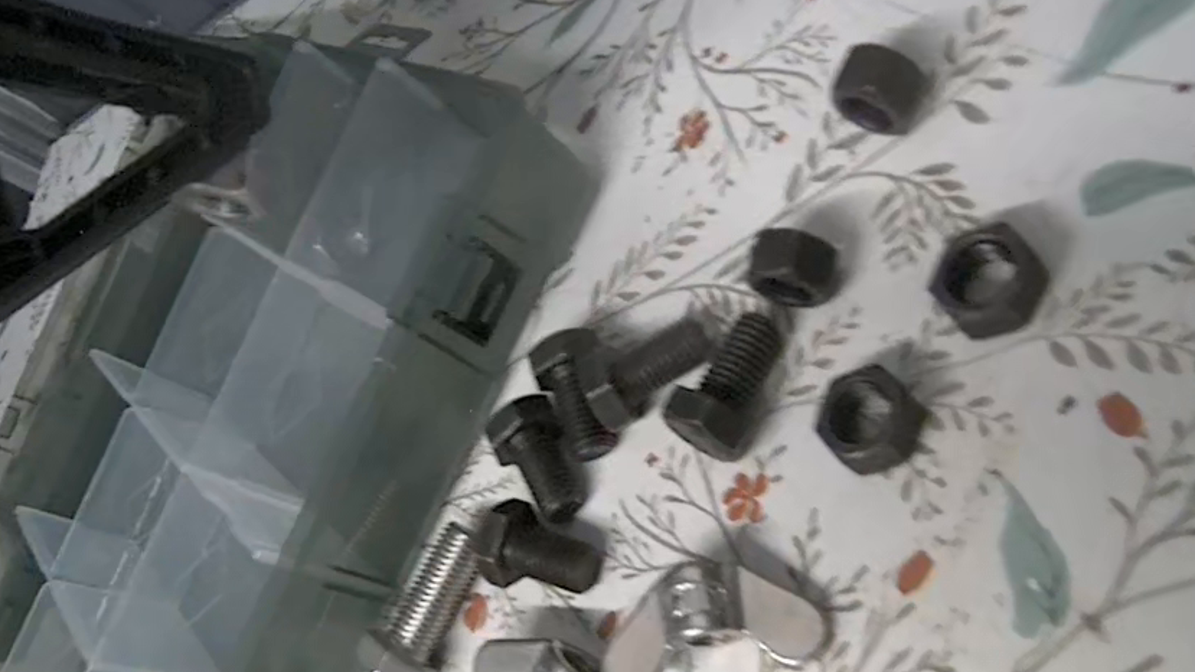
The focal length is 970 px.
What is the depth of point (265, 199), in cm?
37.5
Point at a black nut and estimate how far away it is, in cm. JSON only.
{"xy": [991, 279], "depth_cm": 21.9}
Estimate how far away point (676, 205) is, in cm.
29.3
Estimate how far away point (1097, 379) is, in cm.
20.0
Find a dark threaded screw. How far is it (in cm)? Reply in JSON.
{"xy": [521, 429], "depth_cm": 28.5}
